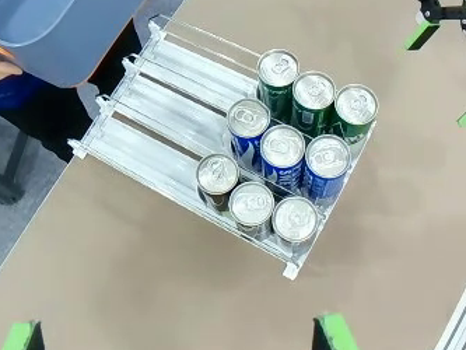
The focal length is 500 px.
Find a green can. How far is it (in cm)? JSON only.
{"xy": [312, 88], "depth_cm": 57.8}
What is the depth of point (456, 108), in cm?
67.4
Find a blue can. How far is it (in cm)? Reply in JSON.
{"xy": [281, 142], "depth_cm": 56.5}
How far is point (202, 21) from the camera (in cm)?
79.9
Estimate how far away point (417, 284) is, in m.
0.62
